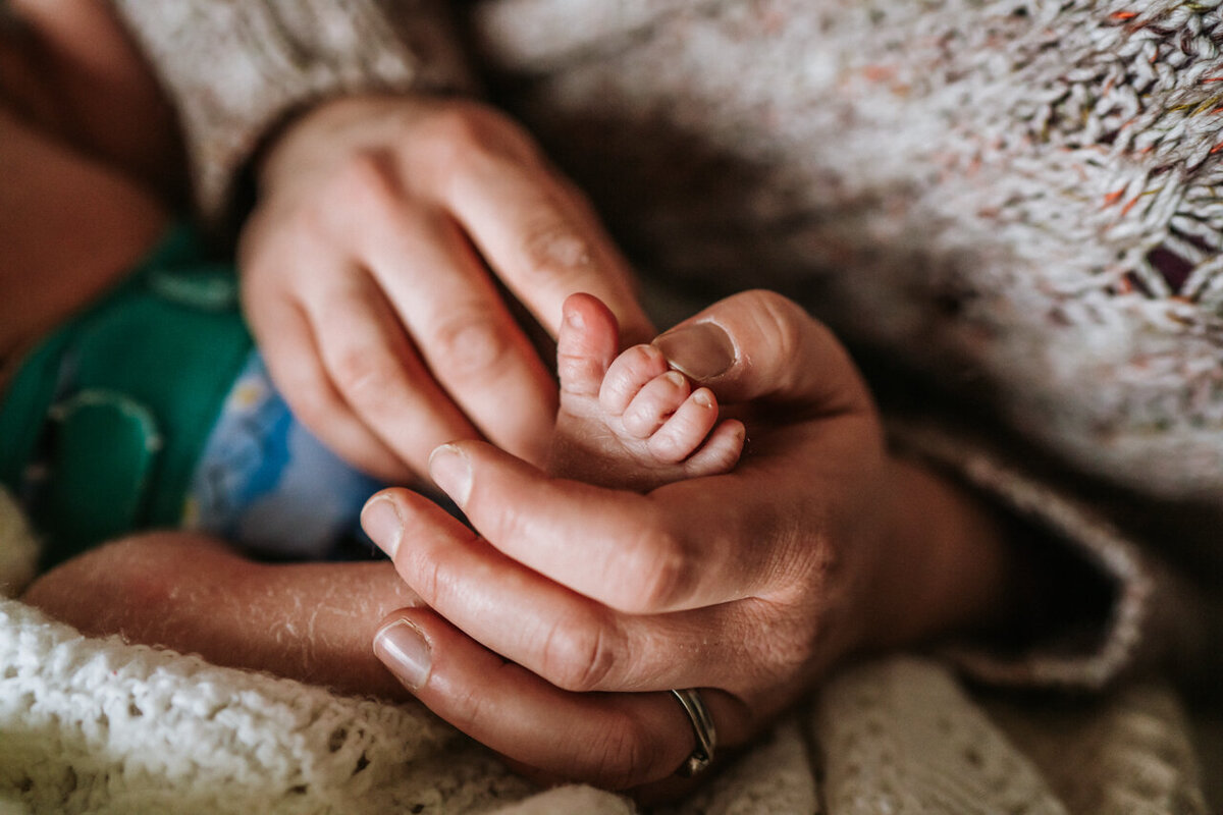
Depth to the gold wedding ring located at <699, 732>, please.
approx. 17.9 cm

